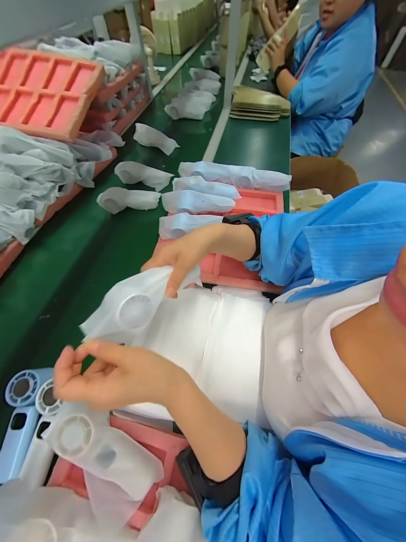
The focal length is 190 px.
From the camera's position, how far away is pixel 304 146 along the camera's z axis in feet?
3.771

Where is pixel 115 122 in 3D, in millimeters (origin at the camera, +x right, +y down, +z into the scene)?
(-374, -632, 816)

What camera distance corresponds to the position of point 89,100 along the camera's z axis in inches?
24.66

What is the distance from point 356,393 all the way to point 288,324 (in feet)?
0.395

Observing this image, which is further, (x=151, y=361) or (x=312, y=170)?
(x=312, y=170)

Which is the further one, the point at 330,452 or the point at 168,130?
the point at 168,130

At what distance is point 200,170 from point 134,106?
2.097 feet

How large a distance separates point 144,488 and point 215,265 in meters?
0.398

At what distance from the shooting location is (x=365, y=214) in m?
0.216

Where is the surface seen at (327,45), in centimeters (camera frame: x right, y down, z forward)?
(59.3, -107.8, 91.3)

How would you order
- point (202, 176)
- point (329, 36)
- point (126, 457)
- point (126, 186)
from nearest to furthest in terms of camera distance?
point (126, 457) < point (202, 176) < point (126, 186) < point (329, 36)

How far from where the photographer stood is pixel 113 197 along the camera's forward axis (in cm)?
57.4

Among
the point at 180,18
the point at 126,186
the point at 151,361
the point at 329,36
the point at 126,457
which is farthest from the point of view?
the point at 180,18

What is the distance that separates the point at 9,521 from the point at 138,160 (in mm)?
989

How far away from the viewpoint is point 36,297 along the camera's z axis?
58.4 centimetres

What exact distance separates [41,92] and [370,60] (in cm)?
141.1

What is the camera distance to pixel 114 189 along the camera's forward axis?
0.576 m

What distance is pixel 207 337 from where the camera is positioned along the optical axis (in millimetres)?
364

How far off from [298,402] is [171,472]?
0.751 feet

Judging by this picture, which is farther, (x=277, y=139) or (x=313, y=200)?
(x=313, y=200)

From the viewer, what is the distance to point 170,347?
341 mm

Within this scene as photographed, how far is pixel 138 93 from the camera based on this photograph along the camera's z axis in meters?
0.930

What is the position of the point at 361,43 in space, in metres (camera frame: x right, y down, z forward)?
(0.714, -1.027, 0.862)
